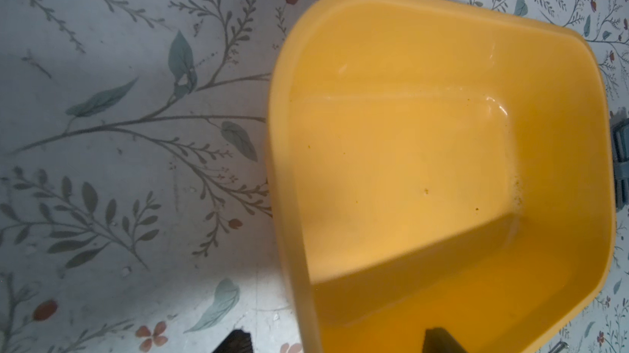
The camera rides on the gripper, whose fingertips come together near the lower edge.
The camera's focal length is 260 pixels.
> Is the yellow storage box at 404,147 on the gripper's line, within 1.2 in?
No.
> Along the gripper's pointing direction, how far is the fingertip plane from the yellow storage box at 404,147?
4 in along the approach axis.
